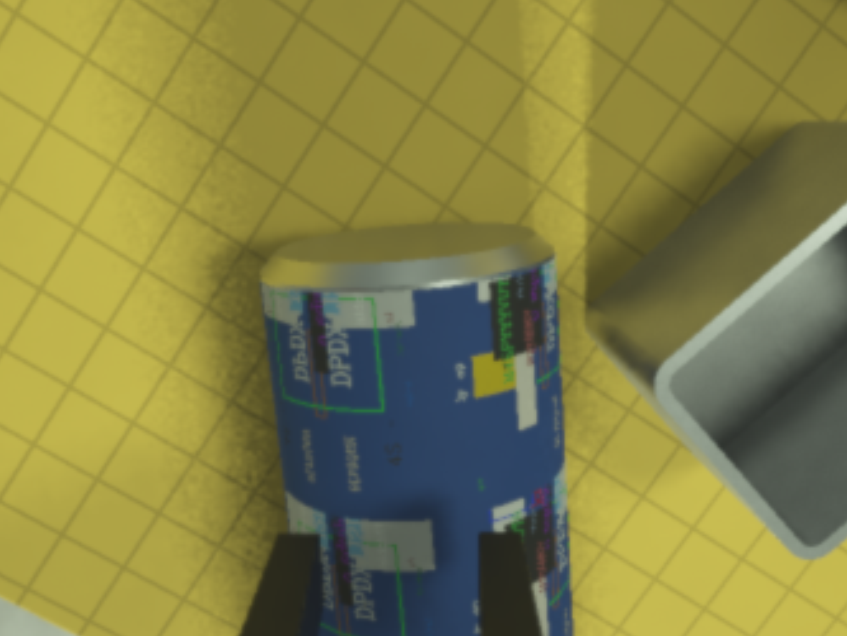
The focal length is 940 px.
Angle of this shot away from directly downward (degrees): 13
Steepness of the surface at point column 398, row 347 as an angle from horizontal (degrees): 9
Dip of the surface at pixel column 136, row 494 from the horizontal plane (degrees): 0
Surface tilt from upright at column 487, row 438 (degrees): 69
